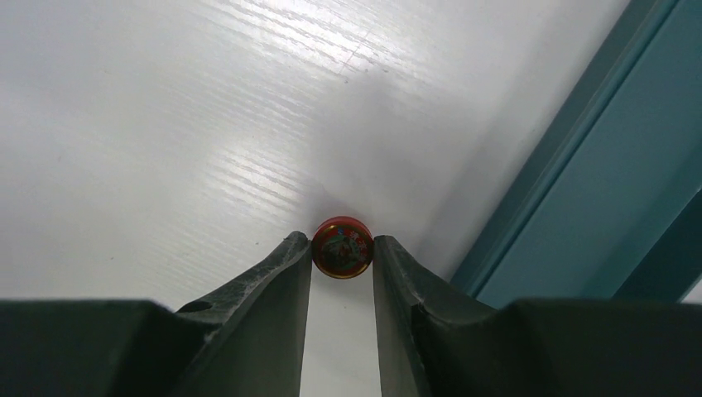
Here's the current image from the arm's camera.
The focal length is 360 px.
Prompt: I want to know how far the surface at (175, 163) is from the camera.
A: 28.9 cm B: 15.4 cm C: 101.5 cm D: 54.1 cm
Response: B

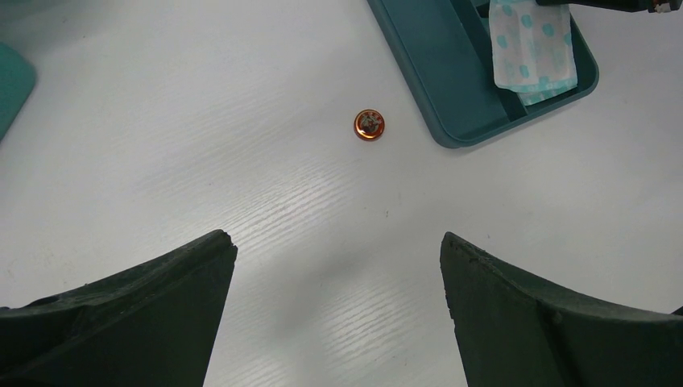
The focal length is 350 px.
Prompt: I want to know how far the surface at (395, 167) is from the camera.
A: 66.9 cm B: 29.8 cm C: 100.2 cm D: 44.7 cm
Response: B

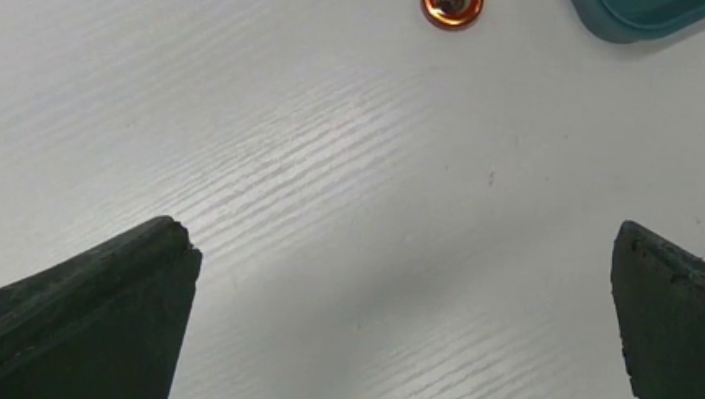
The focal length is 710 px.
Prompt: I want to know how far the surface at (248, 202) is from the camera.
A: 13.0 cm B: 28.5 cm
Response: B

